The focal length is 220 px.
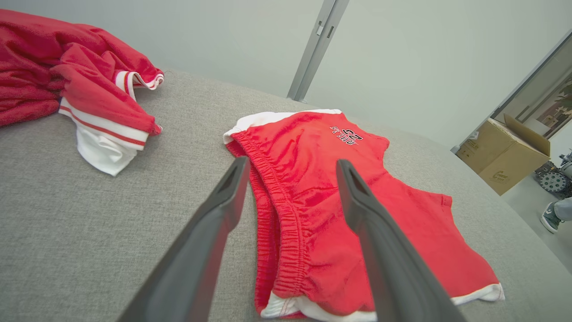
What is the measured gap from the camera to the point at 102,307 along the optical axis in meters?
0.121

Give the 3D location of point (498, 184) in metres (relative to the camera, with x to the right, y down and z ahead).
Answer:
(1.102, 0.152, 1.075)

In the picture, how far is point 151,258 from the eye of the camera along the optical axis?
0.486ft

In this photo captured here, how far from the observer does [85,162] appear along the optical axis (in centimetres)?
17.6

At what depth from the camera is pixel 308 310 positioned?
14.8 cm

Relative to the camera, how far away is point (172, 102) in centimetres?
27.8

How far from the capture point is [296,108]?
0.408 metres

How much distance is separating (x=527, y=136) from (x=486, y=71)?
507 millimetres

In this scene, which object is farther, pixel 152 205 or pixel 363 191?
pixel 152 205

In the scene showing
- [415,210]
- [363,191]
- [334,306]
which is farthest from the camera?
[415,210]

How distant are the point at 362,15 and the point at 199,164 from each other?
26.03 inches

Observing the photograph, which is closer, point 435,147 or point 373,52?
point 435,147

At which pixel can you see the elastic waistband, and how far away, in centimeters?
[286,214], 17.4 centimeters

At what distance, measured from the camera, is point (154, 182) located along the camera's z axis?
18.7cm

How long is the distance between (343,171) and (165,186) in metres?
0.159

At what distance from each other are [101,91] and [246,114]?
0.178 m

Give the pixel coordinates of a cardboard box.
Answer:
(502,152)

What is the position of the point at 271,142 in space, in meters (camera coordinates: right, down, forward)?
(-0.017, -0.014, 0.251)

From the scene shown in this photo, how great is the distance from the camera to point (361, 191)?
89 millimetres
